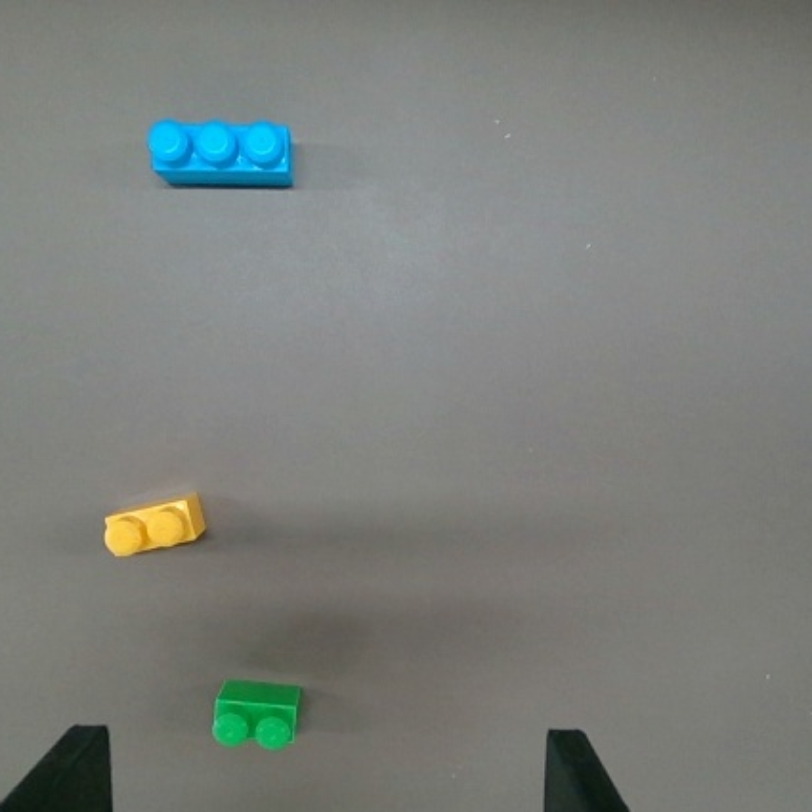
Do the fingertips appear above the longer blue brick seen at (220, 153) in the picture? Nope.
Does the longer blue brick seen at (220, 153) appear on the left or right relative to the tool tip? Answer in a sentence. Aligning the TCP with the longer blue brick seen at (220, 153) requires a shift to the left.
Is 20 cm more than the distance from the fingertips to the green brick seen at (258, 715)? Nope.
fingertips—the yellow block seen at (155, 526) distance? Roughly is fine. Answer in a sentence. The gap between the jaw tips and the yellow block seen at (155, 526) is about 0.40 m.
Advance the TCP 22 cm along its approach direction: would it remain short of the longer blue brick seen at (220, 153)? Yep.
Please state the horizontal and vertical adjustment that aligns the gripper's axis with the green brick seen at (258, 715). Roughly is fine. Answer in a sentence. Move the gripper 0.08 m to the left and 0.16 m down.
